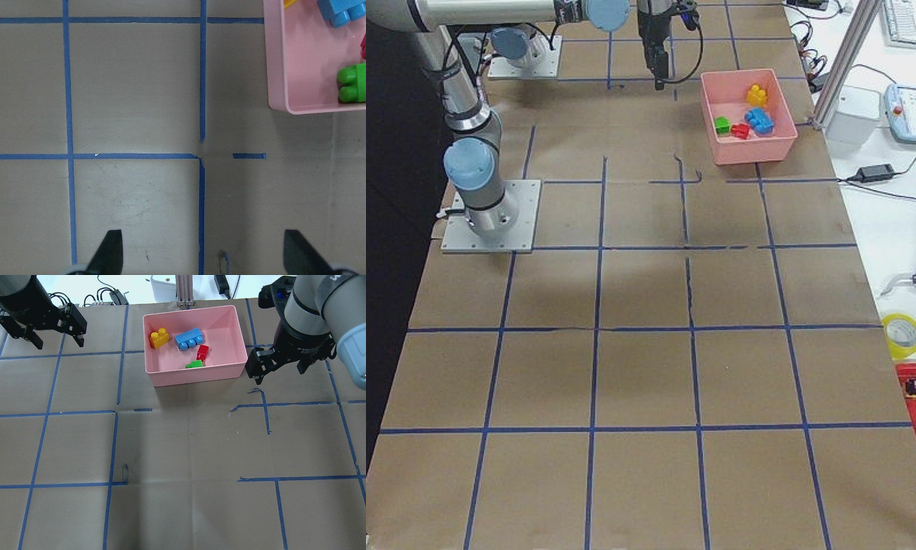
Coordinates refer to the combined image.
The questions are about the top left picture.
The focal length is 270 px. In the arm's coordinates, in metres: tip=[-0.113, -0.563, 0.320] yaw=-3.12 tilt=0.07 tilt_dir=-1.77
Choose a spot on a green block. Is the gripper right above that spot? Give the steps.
Green block: at (353, 83)
Where the gripper would land: (190, 162)
Error right in the picture ≈ 0.277 m
Error up in the picture ≈ 0.132 m
Picture right, in the arm's axes = (cos(yaw), sin(yaw)) = (cos(-3.12), sin(-3.12)) = (-1.000, -0.022)
Picture up, in the arm's axes = (-sin(yaw), cos(yaw)) = (0.022, -1.000)
Move = error right × picture right + error up × picture up = 0.277 × (-1.000, -0.022) + 0.132 × (0.022, -1.000) = (-0.274, -0.138) m
Goal = tip + move = (-0.113, -0.563) + (-0.274, -0.138) = (-0.387, -0.701) m
Length of the move = √((-0.274)² + (-0.138)²) = 0.307 m
Lined up (within 0.02 m)? 0.307 ≥ 0.02, so no
